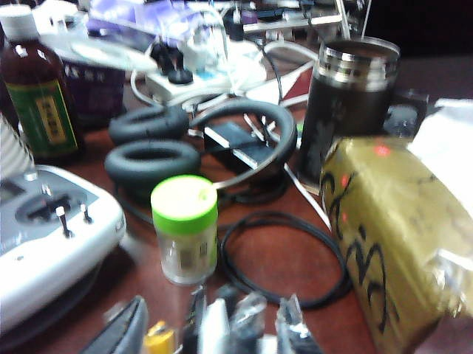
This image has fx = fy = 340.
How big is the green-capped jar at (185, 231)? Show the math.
Physical size: about 9.3 cm
Edges: (183, 175), (187, 284)
Size in pixels = sqrt((187 - 183)^2 + (284 - 175)^2) = 109 px
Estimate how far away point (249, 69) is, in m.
0.639
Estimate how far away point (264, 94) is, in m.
0.609
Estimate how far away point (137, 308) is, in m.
0.090
